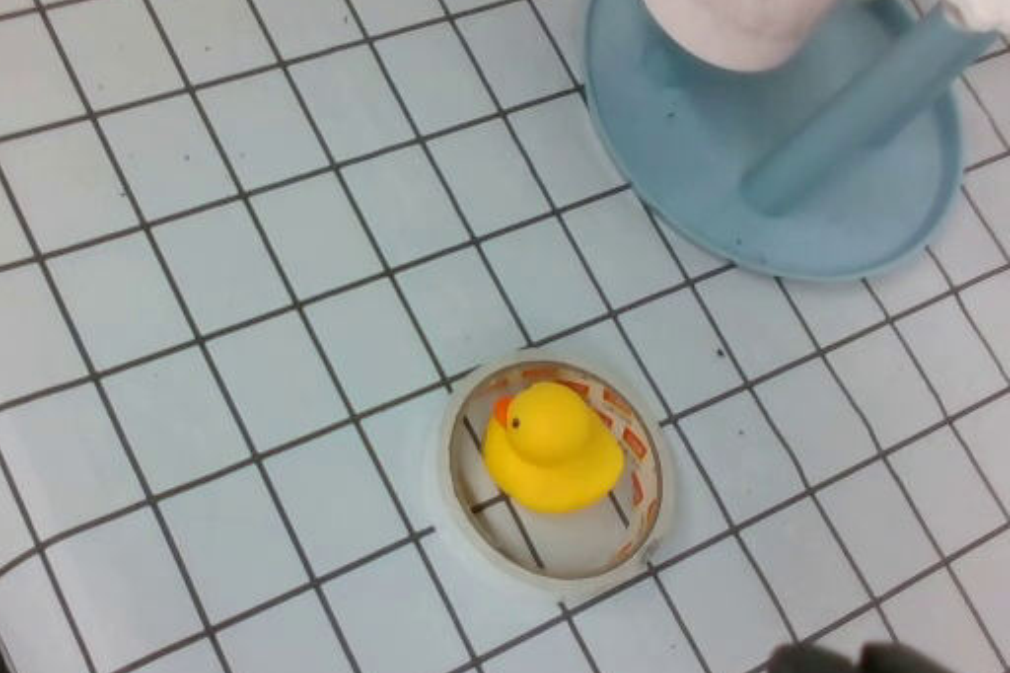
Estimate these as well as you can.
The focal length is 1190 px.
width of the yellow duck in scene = 4.4 cm.
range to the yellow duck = 41.1 cm.
